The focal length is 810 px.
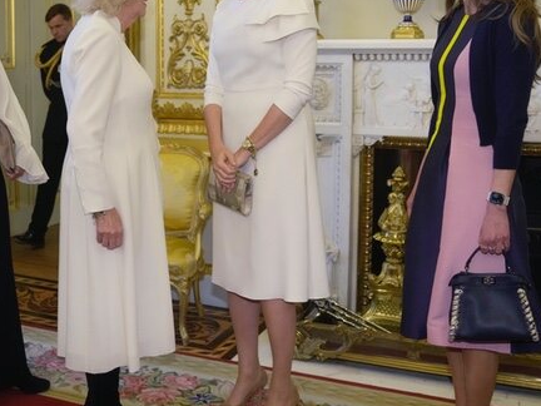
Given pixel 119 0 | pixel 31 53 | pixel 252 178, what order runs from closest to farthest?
pixel 119 0 → pixel 252 178 → pixel 31 53

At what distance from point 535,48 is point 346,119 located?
62.4 inches

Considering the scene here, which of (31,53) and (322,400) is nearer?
(322,400)

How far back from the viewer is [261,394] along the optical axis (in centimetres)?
300

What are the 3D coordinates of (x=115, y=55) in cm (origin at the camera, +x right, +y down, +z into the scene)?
(-42, -40, 214)

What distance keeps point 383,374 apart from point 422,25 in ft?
5.21

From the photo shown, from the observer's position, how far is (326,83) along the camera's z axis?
12.2ft

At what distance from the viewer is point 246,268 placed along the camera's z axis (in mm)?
2654

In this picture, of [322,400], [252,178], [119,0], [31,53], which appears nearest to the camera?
[119,0]

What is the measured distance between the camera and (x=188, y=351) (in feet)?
11.7

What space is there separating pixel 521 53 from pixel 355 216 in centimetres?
179

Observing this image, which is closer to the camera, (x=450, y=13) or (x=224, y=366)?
(x=450, y=13)

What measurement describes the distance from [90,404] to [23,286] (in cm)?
236

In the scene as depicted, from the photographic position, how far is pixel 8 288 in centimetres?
296

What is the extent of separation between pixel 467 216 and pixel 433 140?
0.77ft

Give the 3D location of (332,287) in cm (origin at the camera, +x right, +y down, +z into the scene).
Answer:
(29, 40, 385)

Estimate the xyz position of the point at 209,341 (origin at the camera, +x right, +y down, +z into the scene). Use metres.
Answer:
(-0.28, 0.63, 3.71)

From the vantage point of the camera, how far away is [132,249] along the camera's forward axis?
2.22m

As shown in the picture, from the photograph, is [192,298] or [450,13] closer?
[450,13]

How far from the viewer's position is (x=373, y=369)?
11.2ft

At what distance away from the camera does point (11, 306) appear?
2.98 m

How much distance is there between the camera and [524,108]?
213 centimetres

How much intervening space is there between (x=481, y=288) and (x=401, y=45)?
62.0 inches
